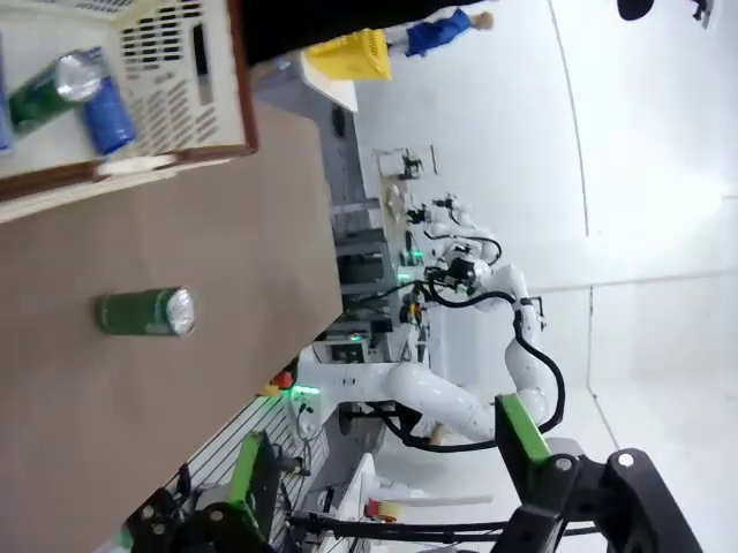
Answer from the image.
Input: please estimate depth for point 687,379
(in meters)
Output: Approximately 3.8 meters.
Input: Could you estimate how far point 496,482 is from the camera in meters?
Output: Depth: 3.4 meters.
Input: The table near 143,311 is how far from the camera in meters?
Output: About 0.4 meters from the camera.
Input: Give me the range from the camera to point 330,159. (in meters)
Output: 3.8 meters, roughly.
